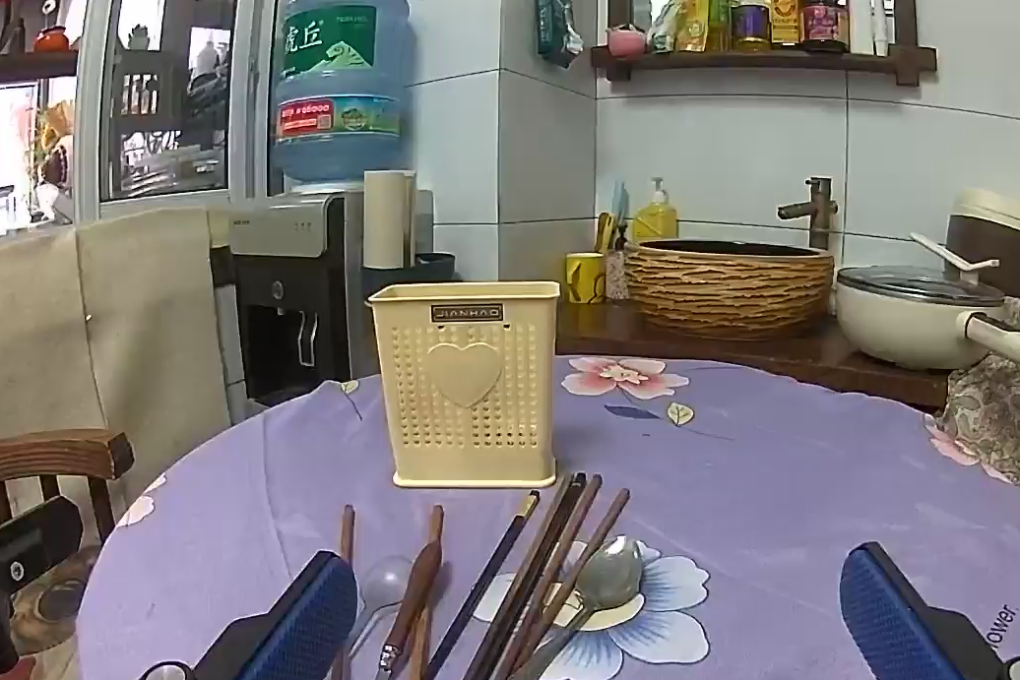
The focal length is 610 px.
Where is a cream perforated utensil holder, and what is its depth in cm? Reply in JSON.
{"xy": [466, 353], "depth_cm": 43.8}
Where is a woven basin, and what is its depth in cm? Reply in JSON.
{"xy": [701, 287], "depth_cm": 93.1}
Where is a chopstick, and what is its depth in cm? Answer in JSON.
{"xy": [532, 500], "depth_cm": 44.5}
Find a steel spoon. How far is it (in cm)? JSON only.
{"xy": [608, 580], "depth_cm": 34.0}
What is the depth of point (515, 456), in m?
0.47
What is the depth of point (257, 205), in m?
0.98
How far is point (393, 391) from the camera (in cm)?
44.6
